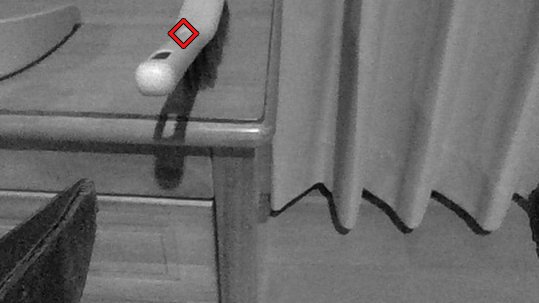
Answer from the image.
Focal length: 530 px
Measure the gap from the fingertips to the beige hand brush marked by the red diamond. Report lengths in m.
Roughly 0.309 m.
